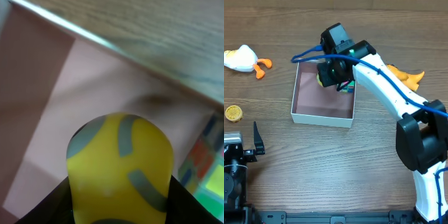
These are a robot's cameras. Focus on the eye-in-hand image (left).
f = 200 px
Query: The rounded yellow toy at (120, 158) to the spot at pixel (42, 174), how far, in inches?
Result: 5.8in
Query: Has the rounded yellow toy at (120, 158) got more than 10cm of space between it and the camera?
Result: no
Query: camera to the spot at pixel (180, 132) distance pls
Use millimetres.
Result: 161mm
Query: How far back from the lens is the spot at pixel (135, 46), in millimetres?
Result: 166mm
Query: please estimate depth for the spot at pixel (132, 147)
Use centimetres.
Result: 8.0cm
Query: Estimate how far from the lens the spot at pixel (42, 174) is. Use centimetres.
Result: 19.8cm
